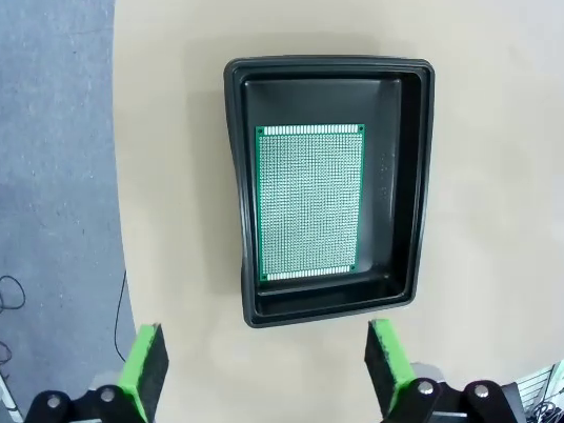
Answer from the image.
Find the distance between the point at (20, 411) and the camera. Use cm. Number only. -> 132.3
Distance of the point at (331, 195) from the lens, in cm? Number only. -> 27.9
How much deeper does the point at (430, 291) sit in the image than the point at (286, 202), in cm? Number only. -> 6.3
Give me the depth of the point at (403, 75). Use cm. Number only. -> 24.0
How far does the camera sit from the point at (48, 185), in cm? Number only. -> 104.0
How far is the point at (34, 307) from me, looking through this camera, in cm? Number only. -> 116.7
